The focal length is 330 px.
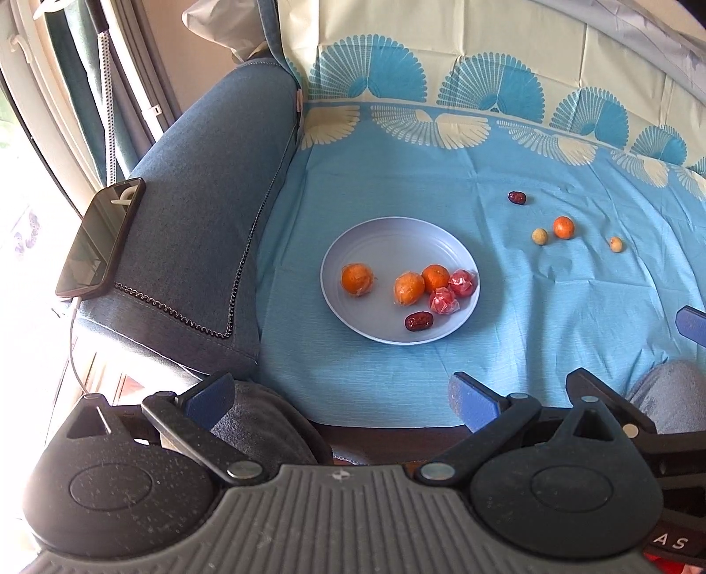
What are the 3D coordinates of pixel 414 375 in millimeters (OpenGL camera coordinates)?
(77, -88, -347)

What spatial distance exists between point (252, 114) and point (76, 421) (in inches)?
20.64

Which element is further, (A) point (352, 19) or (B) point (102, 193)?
(A) point (352, 19)

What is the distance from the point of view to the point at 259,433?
0.27 metres

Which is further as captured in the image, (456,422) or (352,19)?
(352,19)

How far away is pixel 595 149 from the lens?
57.5 centimetres

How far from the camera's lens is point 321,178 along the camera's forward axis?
54.0cm

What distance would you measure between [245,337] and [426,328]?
20.0 cm

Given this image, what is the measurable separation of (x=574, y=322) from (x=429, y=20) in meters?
0.64

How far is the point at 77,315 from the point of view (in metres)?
0.23

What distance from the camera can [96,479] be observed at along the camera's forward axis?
4.5 centimetres

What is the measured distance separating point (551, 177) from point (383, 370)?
510 mm

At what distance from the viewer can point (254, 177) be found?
43.8 centimetres

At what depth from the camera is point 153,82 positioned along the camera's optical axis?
27.86 inches

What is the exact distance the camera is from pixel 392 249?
1.427 feet

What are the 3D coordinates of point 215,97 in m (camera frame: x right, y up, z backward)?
(-0.226, 0.348, -0.471)

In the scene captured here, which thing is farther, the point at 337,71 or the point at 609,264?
the point at 337,71

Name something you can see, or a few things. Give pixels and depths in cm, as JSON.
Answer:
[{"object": "pale lilac round plate", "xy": [384, 234], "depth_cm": 44.6}, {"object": "dark red date", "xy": [418, 321], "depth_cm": 36.3}]
